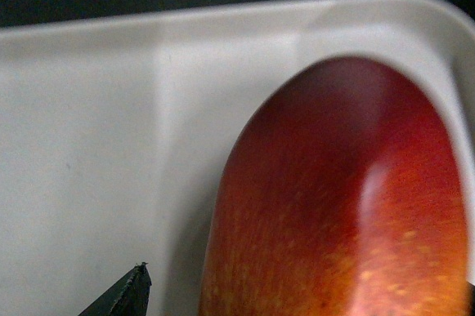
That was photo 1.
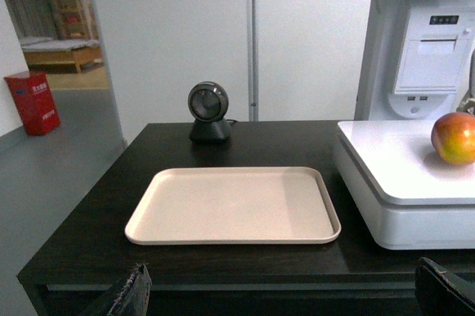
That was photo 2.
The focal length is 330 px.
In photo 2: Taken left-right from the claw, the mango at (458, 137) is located 26cm to the right.
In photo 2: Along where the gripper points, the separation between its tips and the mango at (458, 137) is 32cm.
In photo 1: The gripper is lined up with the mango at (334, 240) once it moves 1cm to the right and 3cm up.
